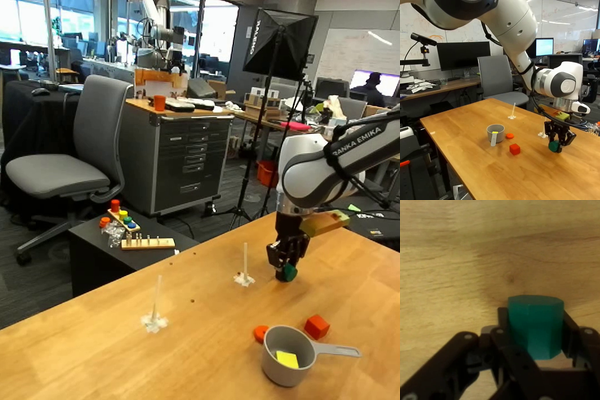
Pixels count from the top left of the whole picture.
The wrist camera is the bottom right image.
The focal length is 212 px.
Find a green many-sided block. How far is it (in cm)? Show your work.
Position in the image: (537, 330)
Opposite edges: (510, 327), (562, 327)
Span in the image = 562 − 510 = 52 px
Actual span ≈ 3.4 cm
Depth = focal length × actual span ÷ span in the image = 212 × 3.4 ÷ 52 = 13.9 cm
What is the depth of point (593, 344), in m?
0.11
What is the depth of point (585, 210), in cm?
15.9
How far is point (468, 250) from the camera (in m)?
0.16
